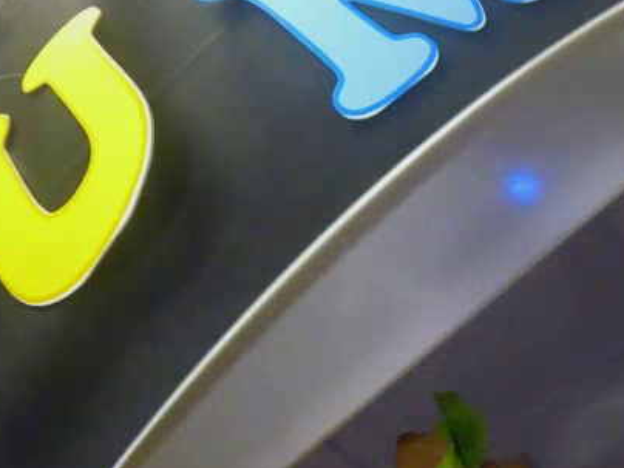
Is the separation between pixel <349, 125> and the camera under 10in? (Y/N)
N
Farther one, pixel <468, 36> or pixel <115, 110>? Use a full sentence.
Between pixel <468, 36> and pixel <115, 110>, the more distant from the lens is pixel <115, 110>.
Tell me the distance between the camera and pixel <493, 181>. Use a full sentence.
The depth at pixel <493, 181> is 3.2in.
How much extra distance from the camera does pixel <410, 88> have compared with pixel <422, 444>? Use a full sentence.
The additional distance from the camera to pixel <410, 88>, beyond pixel <422, 444>, is 11.8in.
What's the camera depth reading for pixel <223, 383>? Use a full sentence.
The z-distance from the camera to pixel <223, 383> is 3.8in.
